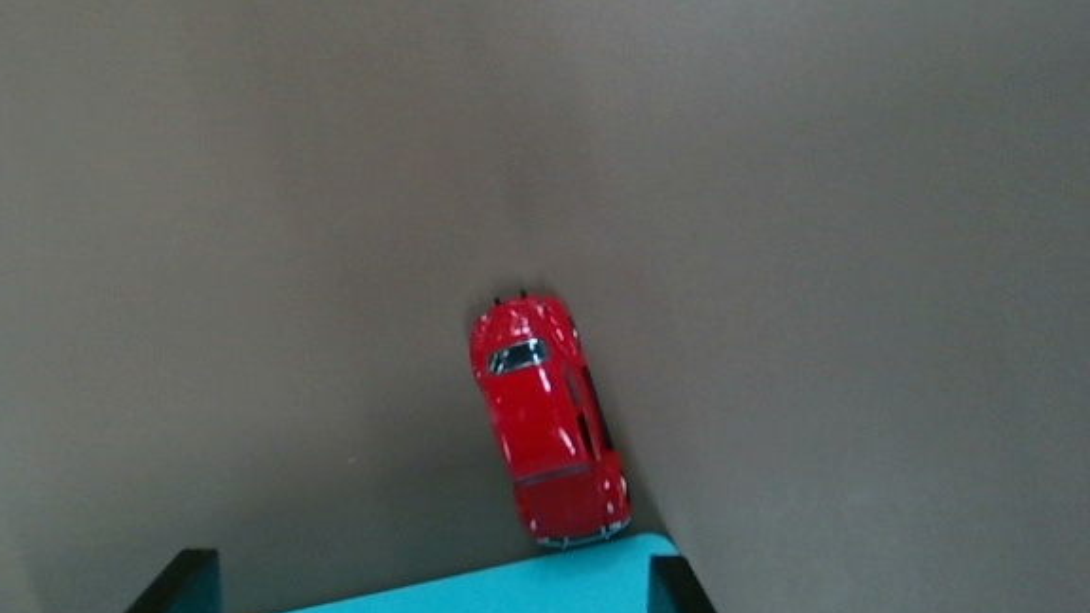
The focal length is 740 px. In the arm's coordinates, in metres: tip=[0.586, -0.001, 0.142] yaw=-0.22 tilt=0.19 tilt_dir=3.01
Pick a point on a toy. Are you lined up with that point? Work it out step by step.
Toy: at (547, 426)
Where the gripper would land: (507, 435)
Gap right in the image ≈ 0.014 m
Gap up in the image ≈ 0.004 m
Image right, in the arm's axes = (cos(yaw), sin(yaw)) = (cos(-0.22), sin(-0.22)) = (0.976, -0.218)
Image up, in the arm's axes = (-sin(yaw), cos(yaw)) = (0.218, 0.976)
Move = gap right × image right + gap up × image up = 0.014 × (0.976, -0.218) + 0.004 × (0.218, 0.976) = (0.015, 0.001) m
Target = tip + move = (0.586, -0.001) + (0.015, 0.001) = (0.601, 0.000) m
Distance to move = √(0.015² + 0.001²) = 0.015 m
Lined up (within 0.02 m)? 0.015 < 0.02, so yes
